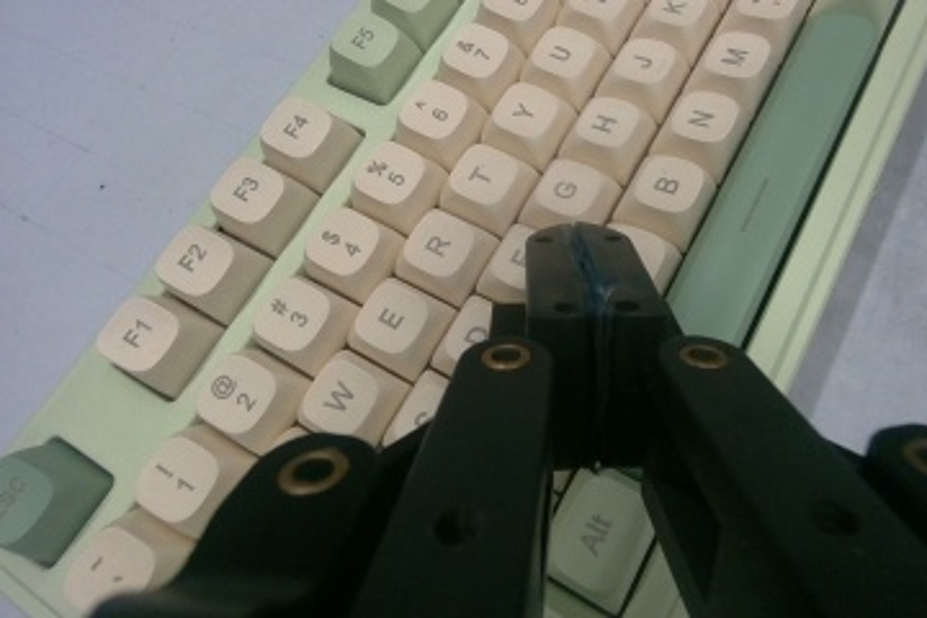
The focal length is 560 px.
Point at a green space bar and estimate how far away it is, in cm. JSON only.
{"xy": [773, 181], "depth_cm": 11.6}
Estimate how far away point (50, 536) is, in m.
0.109
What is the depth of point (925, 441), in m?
0.064
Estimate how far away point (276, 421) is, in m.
0.112
